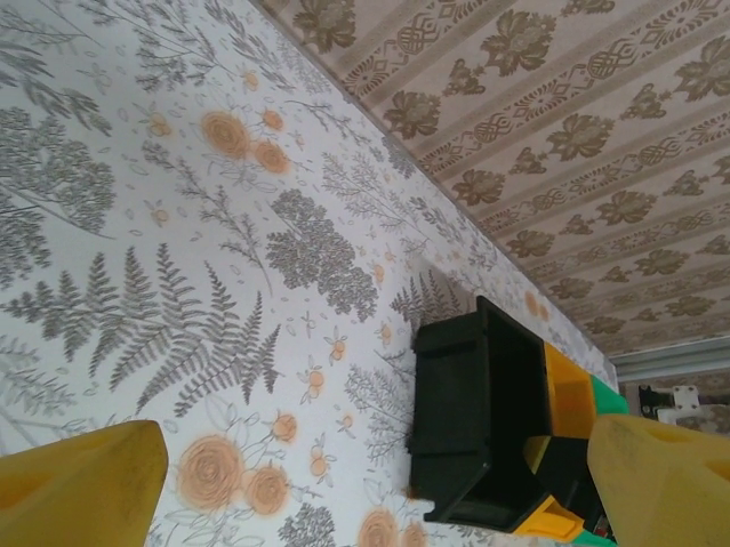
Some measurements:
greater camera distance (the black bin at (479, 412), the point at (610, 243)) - The point at (610, 243)
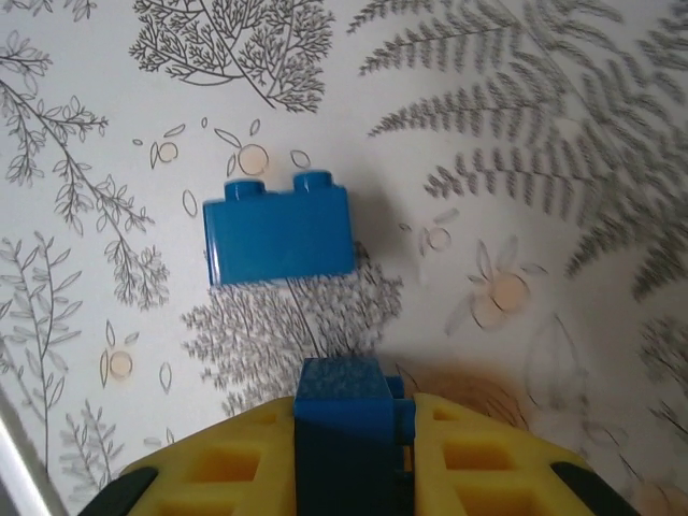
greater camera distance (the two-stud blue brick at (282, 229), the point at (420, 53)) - The point at (420, 53)
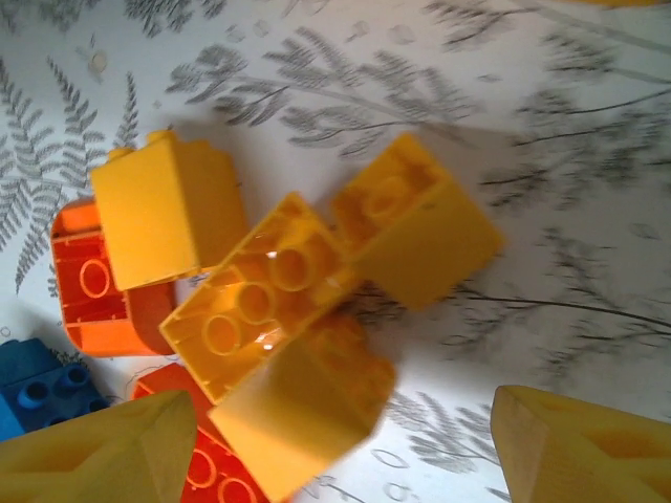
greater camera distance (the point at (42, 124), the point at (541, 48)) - The point at (42, 124)
